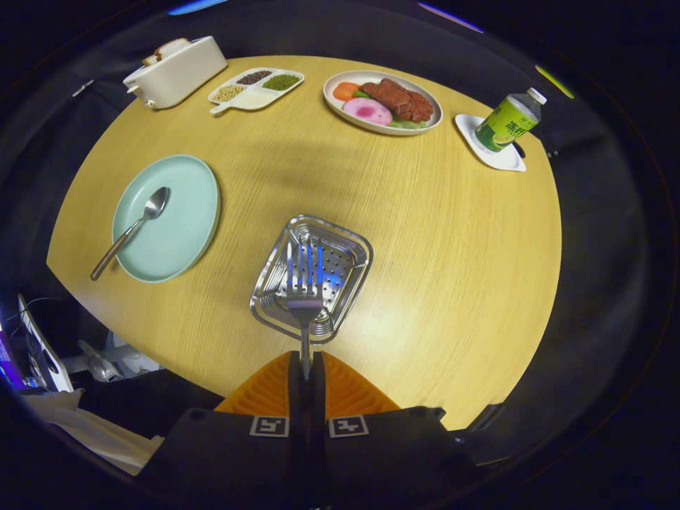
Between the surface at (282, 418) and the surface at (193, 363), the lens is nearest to the surface at (282, 418).
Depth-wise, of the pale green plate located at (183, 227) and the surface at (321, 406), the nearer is the surface at (321, 406).
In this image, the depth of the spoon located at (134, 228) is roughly 24.6 cm.
